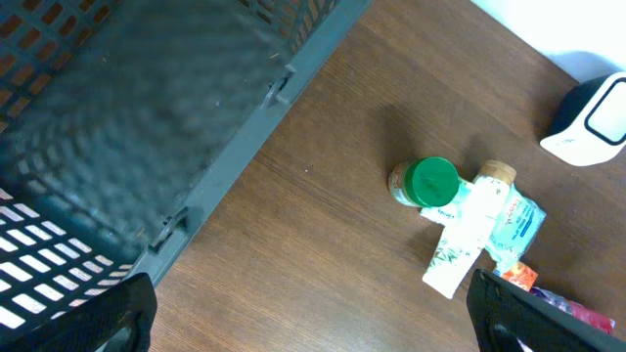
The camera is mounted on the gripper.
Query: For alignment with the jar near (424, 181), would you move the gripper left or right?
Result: right
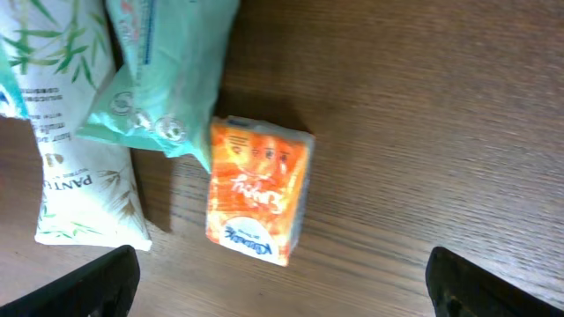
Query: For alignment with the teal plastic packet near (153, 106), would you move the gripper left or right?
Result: left
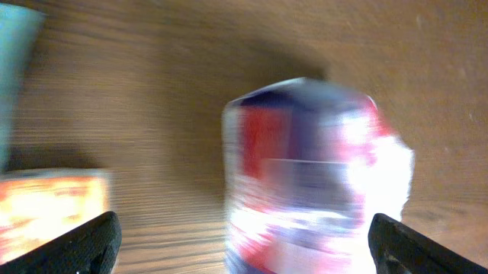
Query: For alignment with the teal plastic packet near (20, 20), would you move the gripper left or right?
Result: left
